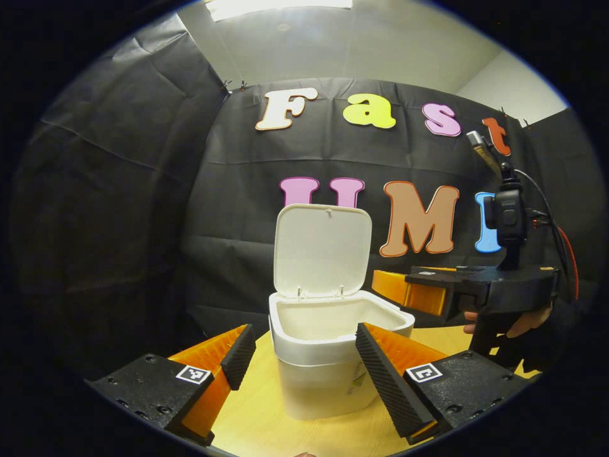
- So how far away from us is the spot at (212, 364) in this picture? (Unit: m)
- 0.075 m.
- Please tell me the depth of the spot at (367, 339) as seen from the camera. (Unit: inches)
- 4.3 in.
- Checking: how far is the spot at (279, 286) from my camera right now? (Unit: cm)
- 35.4 cm.
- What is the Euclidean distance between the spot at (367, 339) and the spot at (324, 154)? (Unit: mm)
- 737 mm.
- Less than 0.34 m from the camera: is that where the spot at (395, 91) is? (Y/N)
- N.
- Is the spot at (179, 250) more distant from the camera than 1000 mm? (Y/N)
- N.
